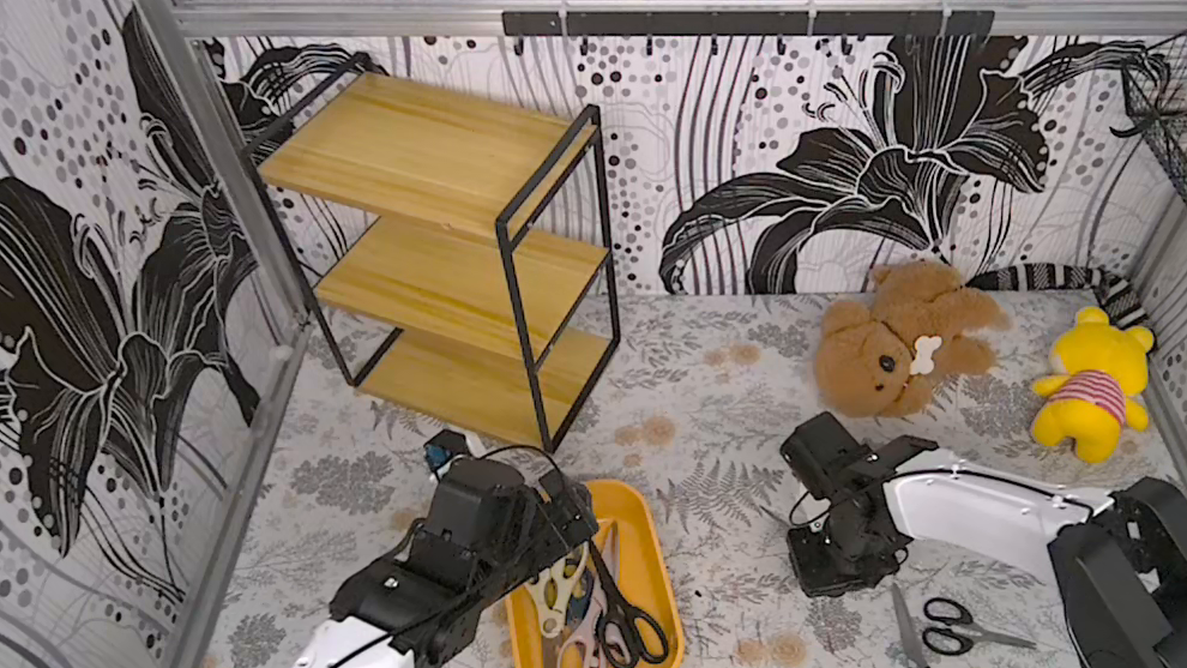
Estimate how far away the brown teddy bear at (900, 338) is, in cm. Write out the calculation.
Real span ≈ 23.1 cm
Edge pixels: (818, 385), (983, 291)
Span in pixels = √((983 − 818)² + (385 − 291)²) = 190 px
Focal length ≈ 880 px
Distance from the camera = focal length × real span ÷ span in pixels = 880 × 23.1 ÷ 190 = 107.0 cm
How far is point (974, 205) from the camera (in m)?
1.170
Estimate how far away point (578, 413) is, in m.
1.110
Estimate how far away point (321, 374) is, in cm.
115.4
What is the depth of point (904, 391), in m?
1.078
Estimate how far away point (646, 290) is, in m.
1.270
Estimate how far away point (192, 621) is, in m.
0.993
